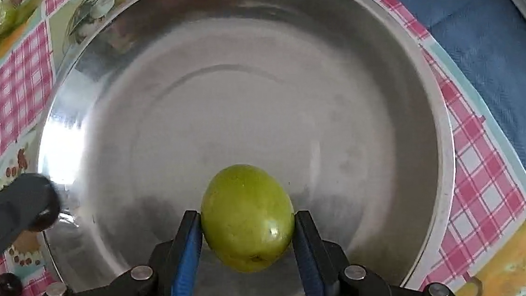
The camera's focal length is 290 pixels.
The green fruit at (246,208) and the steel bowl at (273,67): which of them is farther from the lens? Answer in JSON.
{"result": "steel bowl"}
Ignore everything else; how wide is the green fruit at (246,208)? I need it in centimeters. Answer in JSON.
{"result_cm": 3.7}
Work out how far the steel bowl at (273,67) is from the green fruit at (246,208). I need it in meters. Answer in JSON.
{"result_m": 0.092}
